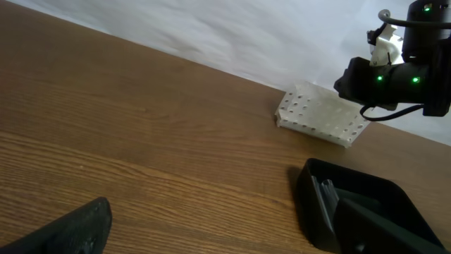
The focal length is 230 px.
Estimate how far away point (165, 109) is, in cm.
40.8
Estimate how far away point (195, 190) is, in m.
0.297
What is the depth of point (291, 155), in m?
0.424
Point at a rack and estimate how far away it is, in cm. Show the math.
Location: (320, 116)
Edges: (282, 100), (365, 126)
Size in pixels = sqrt((365 - 282)**2 + (126 - 100)**2) = 87 px
Actual size ~ 18.5 cm
Distance = focal length * actual size / size in pixels = 230 * 18.5 / 87 = 48.9 cm
